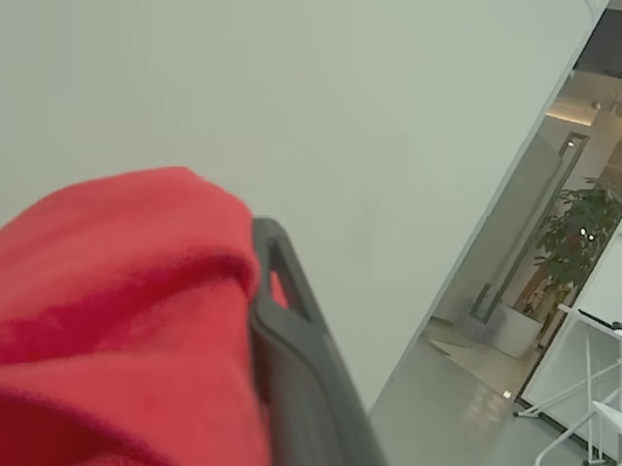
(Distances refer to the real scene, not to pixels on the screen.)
the spot at (189, 61) ↔ the spot at (295, 214) distance: 25 centimetres
Distance (the spot at (436, 465), the spot at (408, 458)): 11 centimetres
distance between the spot at (543, 1) and the spot at (561, 286): 296 centimetres
